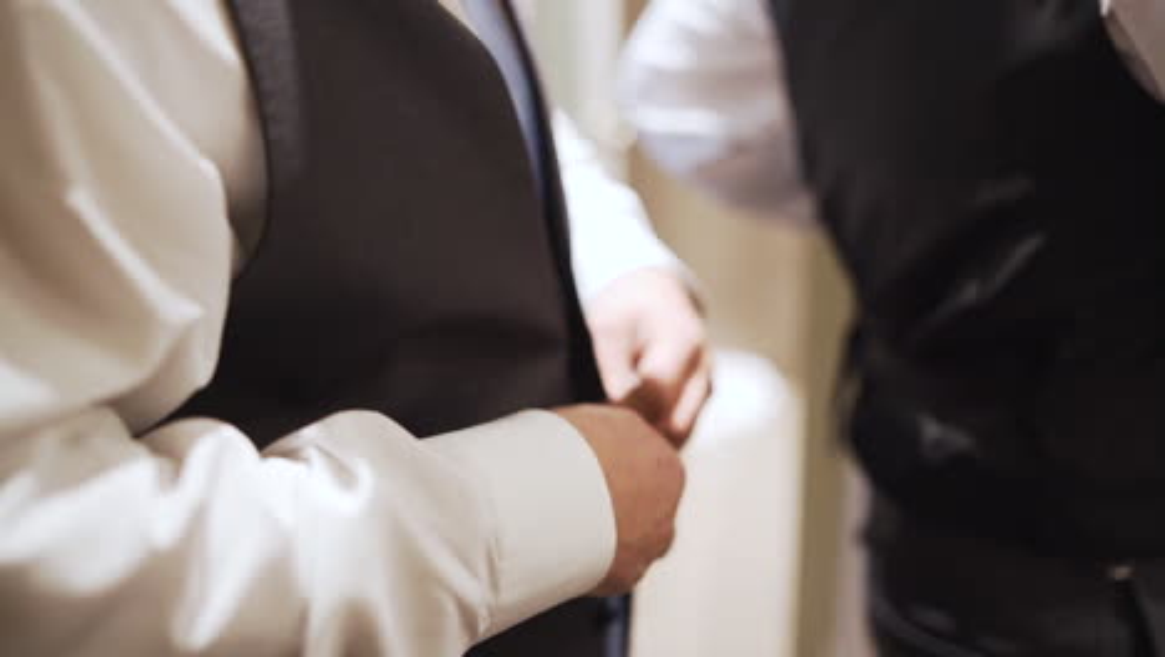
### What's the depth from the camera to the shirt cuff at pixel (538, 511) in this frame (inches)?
31.1 in

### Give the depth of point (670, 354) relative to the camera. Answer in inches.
37.4 in

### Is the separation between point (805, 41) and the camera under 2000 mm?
yes

